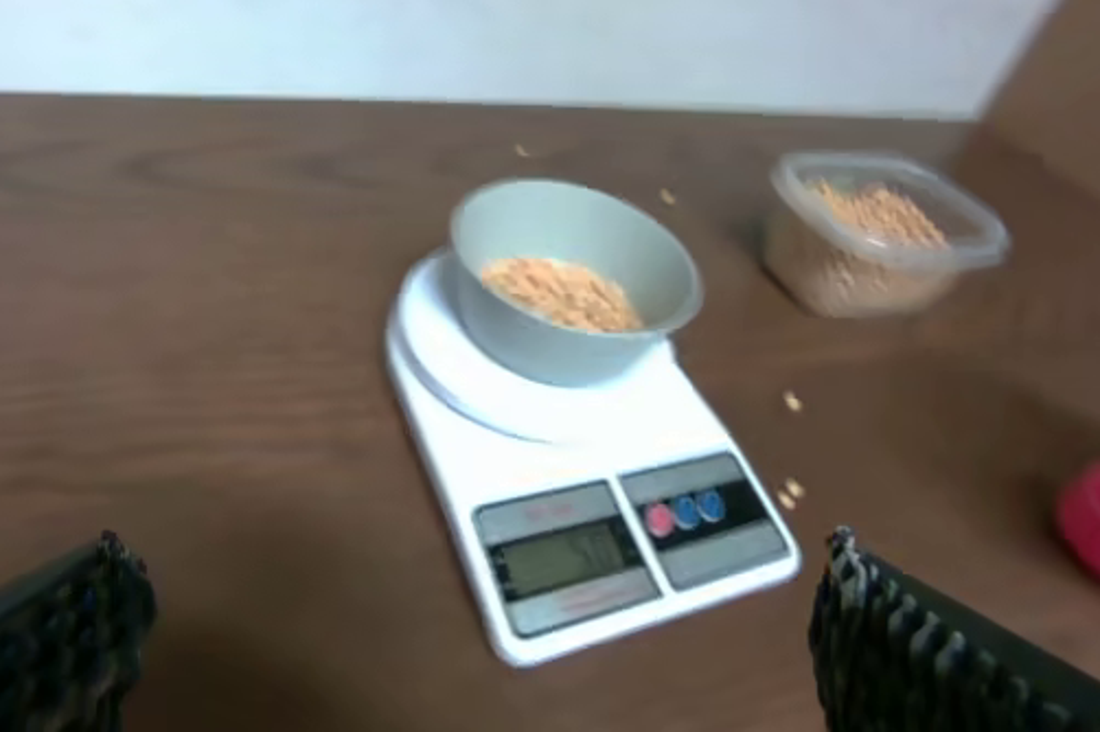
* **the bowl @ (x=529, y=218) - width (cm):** 11.5
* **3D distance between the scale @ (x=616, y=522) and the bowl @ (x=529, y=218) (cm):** 16.2
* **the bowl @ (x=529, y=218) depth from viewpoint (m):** 0.375
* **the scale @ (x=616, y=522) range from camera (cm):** 30.6
